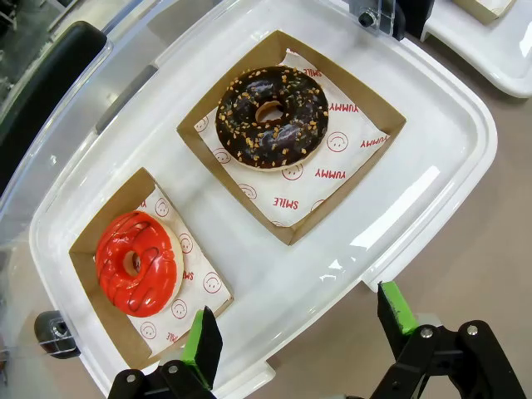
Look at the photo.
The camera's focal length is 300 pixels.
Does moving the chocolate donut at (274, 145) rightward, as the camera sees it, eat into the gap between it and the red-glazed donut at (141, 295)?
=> no
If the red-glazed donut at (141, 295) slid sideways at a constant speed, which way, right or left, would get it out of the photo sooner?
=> left
